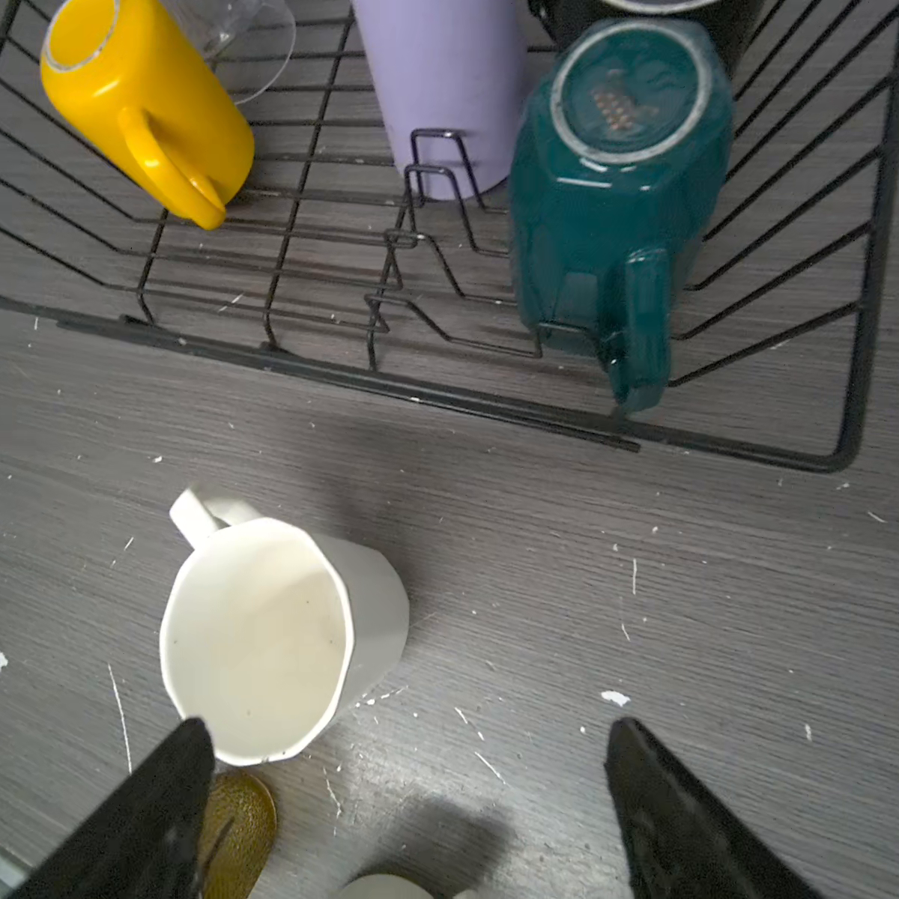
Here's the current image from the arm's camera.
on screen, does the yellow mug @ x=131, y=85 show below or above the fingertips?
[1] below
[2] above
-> [2]
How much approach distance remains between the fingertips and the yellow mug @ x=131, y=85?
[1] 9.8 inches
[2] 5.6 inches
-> [1]
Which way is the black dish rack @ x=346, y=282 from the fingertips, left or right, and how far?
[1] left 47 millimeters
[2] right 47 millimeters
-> [1]
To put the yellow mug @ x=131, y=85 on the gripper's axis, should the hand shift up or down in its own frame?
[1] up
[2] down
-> [1]
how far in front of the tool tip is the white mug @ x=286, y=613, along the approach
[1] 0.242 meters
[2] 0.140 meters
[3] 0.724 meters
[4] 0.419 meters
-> [2]
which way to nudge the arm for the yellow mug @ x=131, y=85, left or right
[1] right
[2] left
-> [2]
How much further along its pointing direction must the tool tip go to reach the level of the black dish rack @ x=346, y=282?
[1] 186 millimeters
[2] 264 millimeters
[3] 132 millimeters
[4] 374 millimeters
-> [2]
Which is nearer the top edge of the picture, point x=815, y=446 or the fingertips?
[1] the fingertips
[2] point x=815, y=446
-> [2]
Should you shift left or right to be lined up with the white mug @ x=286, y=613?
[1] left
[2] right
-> [1]
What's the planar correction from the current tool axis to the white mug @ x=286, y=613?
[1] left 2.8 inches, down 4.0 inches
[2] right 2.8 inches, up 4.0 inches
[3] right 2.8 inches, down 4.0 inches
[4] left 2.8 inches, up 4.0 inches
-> [1]
